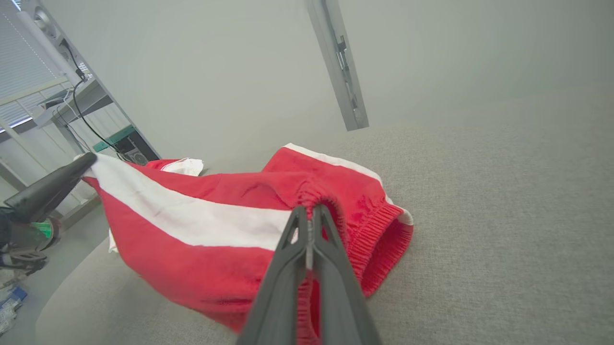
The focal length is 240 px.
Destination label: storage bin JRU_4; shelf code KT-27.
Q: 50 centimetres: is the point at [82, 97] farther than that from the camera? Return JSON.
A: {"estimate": true}
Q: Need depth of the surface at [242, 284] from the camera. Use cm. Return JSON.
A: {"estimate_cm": 12.7}
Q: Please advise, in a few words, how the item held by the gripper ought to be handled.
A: Grip gently and avoid overstretching it.
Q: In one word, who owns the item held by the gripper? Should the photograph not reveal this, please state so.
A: Unknown
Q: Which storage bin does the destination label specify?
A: Storage bin JRU_4
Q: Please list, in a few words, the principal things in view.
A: Red and white garment, grey surface, gripper, pale wall
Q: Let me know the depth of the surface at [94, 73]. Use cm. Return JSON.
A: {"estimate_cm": 95.4}
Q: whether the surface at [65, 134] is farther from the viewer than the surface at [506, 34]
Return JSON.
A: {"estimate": true}
